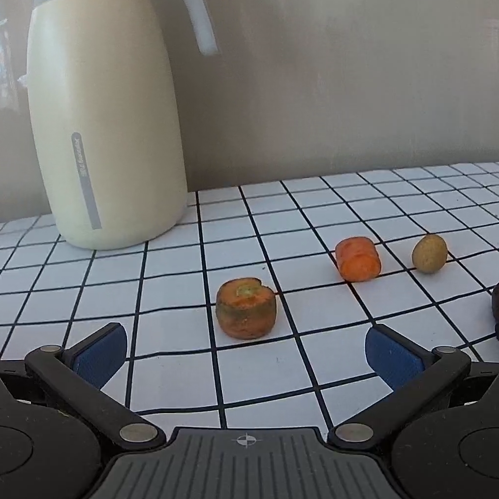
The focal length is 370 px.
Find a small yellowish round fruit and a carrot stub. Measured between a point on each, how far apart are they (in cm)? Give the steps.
Small yellowish round fruit: at (428, 256), depth ≈ 23.1 cm
Carrot stub: at (358, 259), depth ≈ 22.9 cm
Difference across the image ≈ 5.4 cm
Depth difference = 23.1 - 22.9 = 0.2 cm
Distance = √(difference across the image² + depth difference²) = √(5.4² + 0.2²) = 5.4 cm
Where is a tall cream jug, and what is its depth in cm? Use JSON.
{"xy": [98, 78], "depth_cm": 23.9}
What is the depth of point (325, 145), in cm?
43.3
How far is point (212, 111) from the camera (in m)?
0.396
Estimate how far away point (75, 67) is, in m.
0.231
